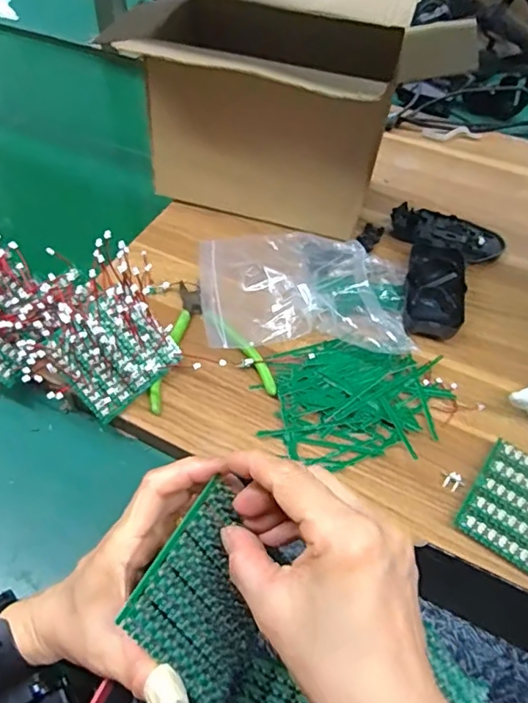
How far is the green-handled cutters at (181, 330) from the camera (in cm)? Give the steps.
Edge pixels: (160, 285), (160, 414)
Physical span ≈ 11.5 cm
Apparent span = 414 − 285 = 129 px
Focal length ≈ 560 px
Depth = focal length × physical span / apparent span = 560 × 11.5 / 129 = 49.9 cm
